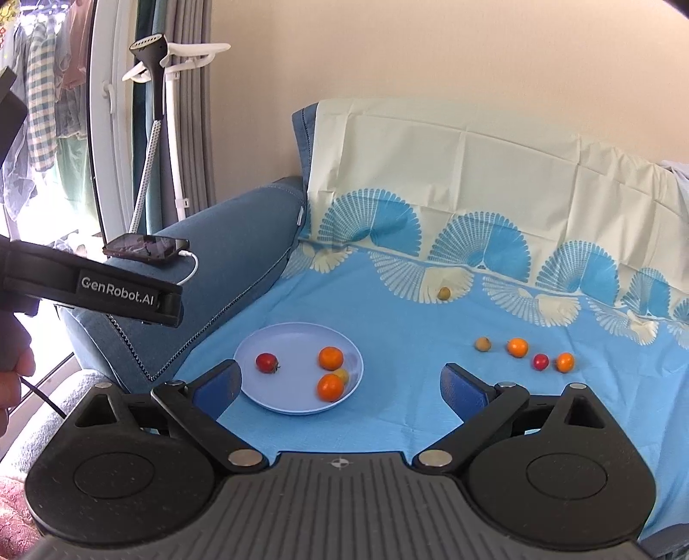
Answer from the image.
distance between the red tomato at (266, 362) and the garment steamer stand at (173, 129): 73 cm.
the red tomato at (266, 362) vs the garment steamer stand at (173, 129) closest: The red tomato.
measured distance the surface at (479, 414) to the pale blue plate at (276, 401): 38 cm.
